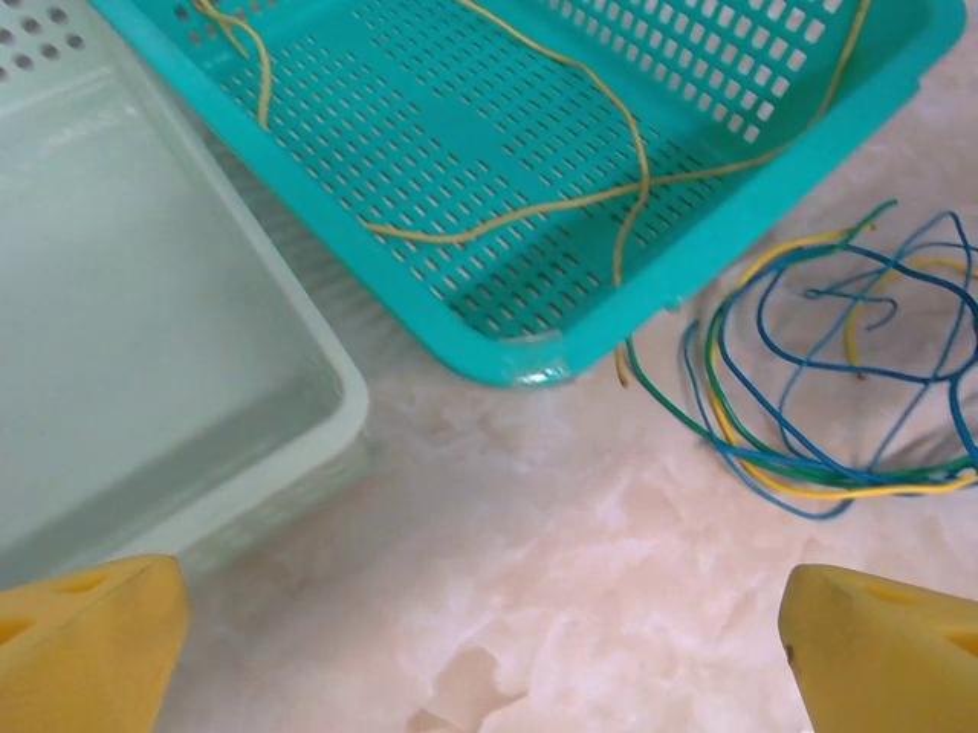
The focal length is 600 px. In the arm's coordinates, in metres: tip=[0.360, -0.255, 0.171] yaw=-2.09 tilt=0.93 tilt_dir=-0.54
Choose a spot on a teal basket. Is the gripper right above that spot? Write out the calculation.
Teal basket: pixel (416, 118)
Where the gripper would land: (468, 644)
Gap right in the picture ≈ -0.034 m
Gap up in the picture ≈ 0.275 m
Picture right, in the arm's axes = (cos(yaw), sin(yaw)) = (cos(-2.09), sin(-2.09)) = (-0.496, -0.868)
Picture up, in the arm's axes = (-sin(yaw), cos(yaw)) = (0.868, -0.496)
Move = gap right * picture right + gap up * picture up = -0.034 * (-0.496, -0.868) + 0.275 * (0.868, -0.496) = (0.256, -0.107) m
Goal = tip + move = (0.360, -0.255) + (0.256, -0.107) = (0.616, -0.362) m
Distance to move = sqrt(0.256^2 + (-0.107)^2) = 0.277 m
Lined up (within 0.02 m)? 0.277 >= 0.02, so no
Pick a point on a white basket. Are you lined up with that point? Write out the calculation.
White basket: pixel (185, 400)
Where the gripper would land: (468, 644)
Gap right in the picture ≈ -0.131 m
Gap up in the picture ≈ 0.100 m
Picture right, in the arm's axes = (cos(yaw), sin(yaw)) = (cos(-2.09), sin(-2.09)) = (-0.496, -0.868)
Picture up, in the arm's axes = (-sin(yaw), cos(yaw)) = (0.868, -0.496)
Move = gap right * picture right + gap up * picture up = -0.131 * (-0.496, -0.868) + 0.100 * (0.868, -0.496) = (0.152, 0.064) m
Goal = tip + move = (0.360, -0.255) + (0.152, 0.064) = (0.512, -0.191) m
Distance to move = sqrt(0.152^2 + 0.064^2) = 0.165 m
Lined up (within 0.02 m)? 0.165 >= 0.02, so no
